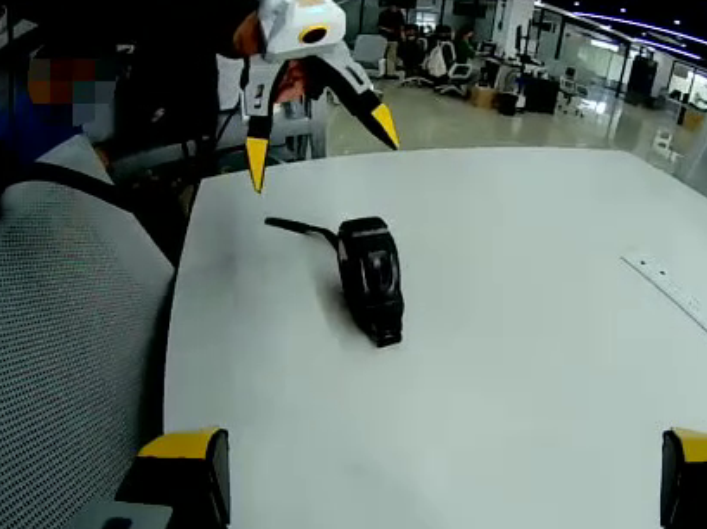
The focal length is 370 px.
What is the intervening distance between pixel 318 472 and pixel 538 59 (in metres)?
6.19

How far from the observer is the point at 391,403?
276 millimetres

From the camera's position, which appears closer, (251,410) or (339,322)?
(251,410)

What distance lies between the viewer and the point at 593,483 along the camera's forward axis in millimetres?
194

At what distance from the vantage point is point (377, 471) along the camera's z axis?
0.753ft

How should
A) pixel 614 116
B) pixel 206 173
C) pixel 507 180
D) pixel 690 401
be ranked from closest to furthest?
pixel 690 401, pixel 507 180, pixel 206 173, pixel 614 116

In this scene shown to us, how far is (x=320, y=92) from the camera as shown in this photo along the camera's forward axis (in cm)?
35.6

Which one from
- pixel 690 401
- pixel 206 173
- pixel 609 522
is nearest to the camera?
pixel 609 522

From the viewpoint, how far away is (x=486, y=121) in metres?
3.67

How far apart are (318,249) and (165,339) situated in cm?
21.4

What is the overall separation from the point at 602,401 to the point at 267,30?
44.4cm

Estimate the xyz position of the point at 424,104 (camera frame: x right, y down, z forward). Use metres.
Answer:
(0.805, -1.977, 4.172)

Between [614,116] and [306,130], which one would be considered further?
[614,116]

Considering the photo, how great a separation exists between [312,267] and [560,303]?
0.937 ft

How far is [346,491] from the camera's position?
21.8 cm

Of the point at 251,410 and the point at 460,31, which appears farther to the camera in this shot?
the point at 460,31

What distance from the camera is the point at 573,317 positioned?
1.111 feet

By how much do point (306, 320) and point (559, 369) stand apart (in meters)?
0.24

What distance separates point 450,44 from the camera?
4432 millimetres

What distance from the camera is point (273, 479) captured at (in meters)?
0.23

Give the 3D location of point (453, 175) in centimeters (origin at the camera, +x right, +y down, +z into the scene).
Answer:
(17.9, -16.3, 63.8)

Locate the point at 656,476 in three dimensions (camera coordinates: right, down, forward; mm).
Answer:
(228, 175, 181)

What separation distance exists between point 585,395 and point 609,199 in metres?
0.50
